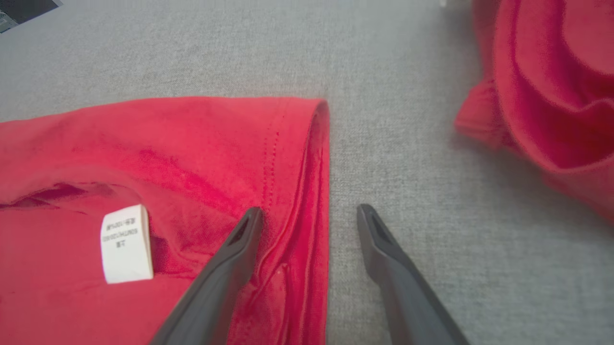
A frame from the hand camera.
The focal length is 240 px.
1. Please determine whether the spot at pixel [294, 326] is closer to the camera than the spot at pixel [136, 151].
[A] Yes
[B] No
A
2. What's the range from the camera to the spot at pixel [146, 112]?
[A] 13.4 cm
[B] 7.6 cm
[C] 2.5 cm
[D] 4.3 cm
A
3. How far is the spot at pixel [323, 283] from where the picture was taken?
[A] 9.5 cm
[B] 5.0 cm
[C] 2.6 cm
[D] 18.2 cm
A
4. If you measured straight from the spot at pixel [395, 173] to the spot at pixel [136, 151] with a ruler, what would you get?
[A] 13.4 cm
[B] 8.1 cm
A
